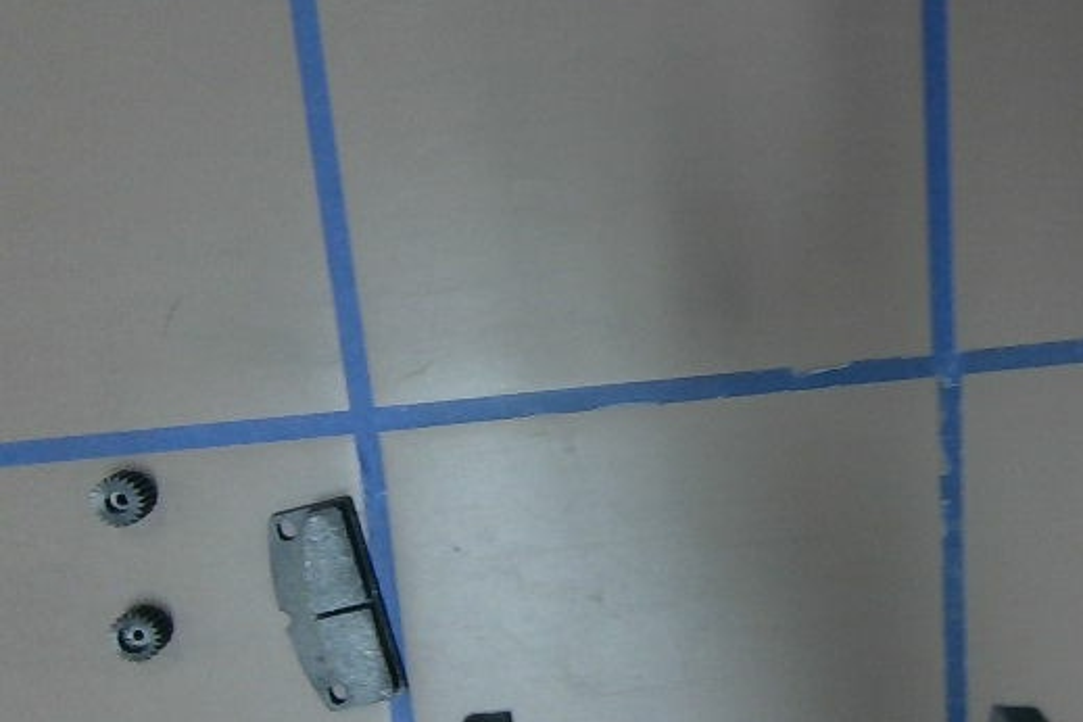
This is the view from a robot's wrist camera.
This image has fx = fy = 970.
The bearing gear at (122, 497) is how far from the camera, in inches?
16.7 inches, roughly.
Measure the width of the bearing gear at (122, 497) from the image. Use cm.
I'd estimate 2.7 centimetres.
